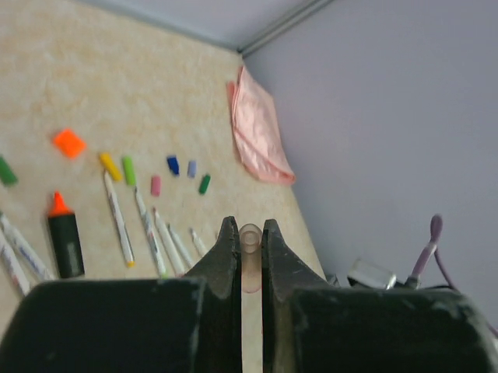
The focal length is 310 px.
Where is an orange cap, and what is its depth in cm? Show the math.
Position in the image: (70, 143)
Edges: (60, 152), (77, 135)
Apparent size = √((77 - 60)² + (152 - 135)²) = 24 px
Real size ≈ 2.8 cm
Depth = focal length · real size / apparent size = 310 · 2.8 / 24 = 36.2 cm
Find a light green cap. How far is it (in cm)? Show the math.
Position in the image: (128, 171)
Edges: (126, 155), (132, 185)
Apparent size = √((132 - 126)² + (185 - 155)²) = 31 px
Real size ≈ 4.4 cm
Depth = focal length · real size / apparent size = 310 · 4.4 / 31 = 44.0 cm
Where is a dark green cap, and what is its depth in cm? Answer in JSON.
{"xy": [204, 184], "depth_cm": 55.4}
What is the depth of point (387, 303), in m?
0.033
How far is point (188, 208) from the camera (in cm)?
51.4
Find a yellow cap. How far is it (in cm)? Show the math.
Position in the image: (110, 165)
Edges: (101, 153), (120, 181)
Apparent size = √((120 - 101)² + (181 - 153)²) = 34 px
Real size ≈ 4.4 cm
Depth = focal length · real size / apparent size = 310 · 4.4 / 34 = 40.1 cm
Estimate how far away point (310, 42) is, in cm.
82.0
